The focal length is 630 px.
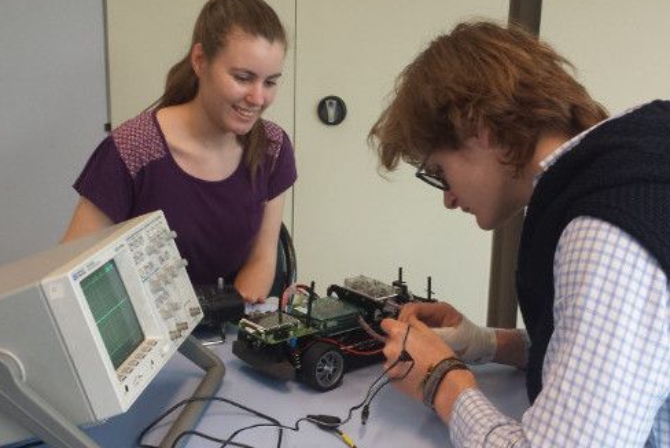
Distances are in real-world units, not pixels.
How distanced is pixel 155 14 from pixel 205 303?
1.68m

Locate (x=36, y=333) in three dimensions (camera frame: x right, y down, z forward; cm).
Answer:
(-35, 13, 74)

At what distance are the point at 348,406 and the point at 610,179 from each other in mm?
566

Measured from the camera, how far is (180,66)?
67.8 inches

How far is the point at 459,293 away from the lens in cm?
262

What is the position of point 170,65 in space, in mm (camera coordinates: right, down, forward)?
(-676, -653, 2583)

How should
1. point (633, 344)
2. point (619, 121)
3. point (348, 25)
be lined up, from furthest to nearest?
point (348, 25) → point (619, 121) → point (633, 344)

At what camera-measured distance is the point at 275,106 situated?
255 centimetres

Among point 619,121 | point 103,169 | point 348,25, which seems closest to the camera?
point 619,121

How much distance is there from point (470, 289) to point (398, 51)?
3.29 ft

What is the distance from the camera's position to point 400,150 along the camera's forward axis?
1.02m

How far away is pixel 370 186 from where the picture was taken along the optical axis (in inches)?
102

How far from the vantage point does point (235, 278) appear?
176 centimetres

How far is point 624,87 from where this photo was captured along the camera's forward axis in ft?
7.50

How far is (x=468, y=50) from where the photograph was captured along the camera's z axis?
36.7 inches

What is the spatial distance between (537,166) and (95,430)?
0.77 meters

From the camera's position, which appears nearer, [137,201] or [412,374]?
[412,374]

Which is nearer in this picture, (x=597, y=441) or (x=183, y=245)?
(x=597, y=441)

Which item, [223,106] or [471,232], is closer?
[223,106]

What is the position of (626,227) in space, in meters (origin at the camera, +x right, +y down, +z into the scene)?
(0.30, 0.00, 0.65)

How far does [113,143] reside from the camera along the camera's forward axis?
1.57m

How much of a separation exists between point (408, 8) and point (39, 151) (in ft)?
5.60

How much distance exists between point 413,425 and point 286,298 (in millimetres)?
381
